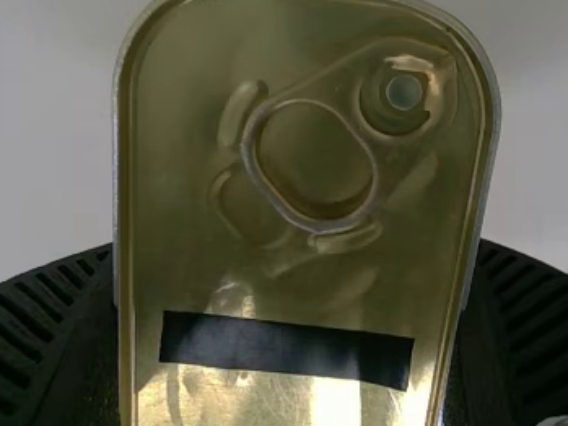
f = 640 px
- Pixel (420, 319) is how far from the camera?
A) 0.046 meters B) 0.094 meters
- B
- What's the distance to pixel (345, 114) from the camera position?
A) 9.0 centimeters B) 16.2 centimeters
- A
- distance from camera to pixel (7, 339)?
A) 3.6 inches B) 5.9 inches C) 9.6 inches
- A
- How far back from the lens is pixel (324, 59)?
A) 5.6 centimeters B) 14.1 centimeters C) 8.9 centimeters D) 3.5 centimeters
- C
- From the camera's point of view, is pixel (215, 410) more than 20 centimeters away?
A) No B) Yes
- A
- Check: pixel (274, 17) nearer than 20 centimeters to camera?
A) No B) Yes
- B
